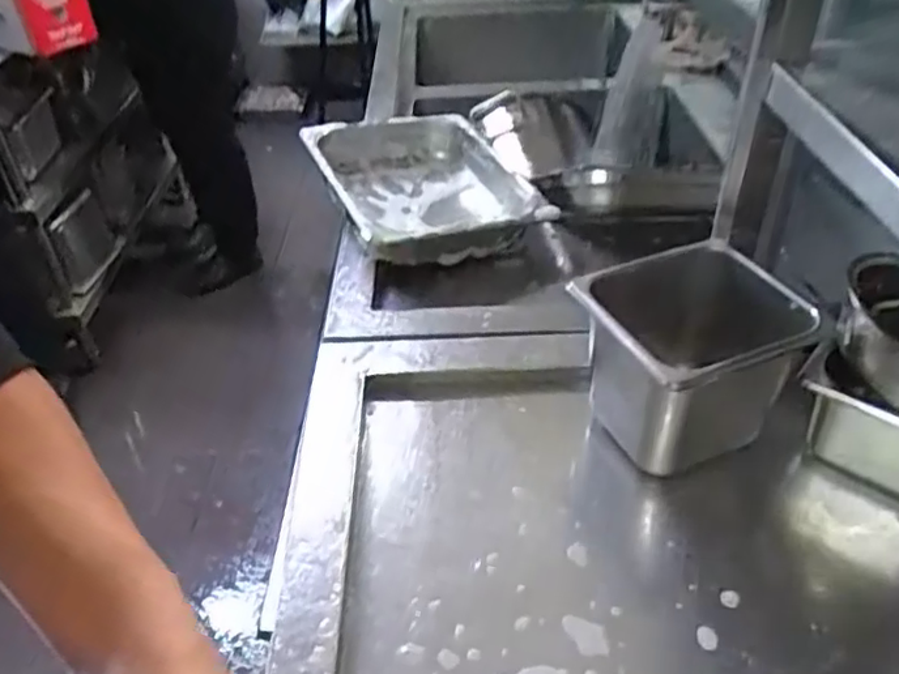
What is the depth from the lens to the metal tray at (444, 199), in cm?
106.2
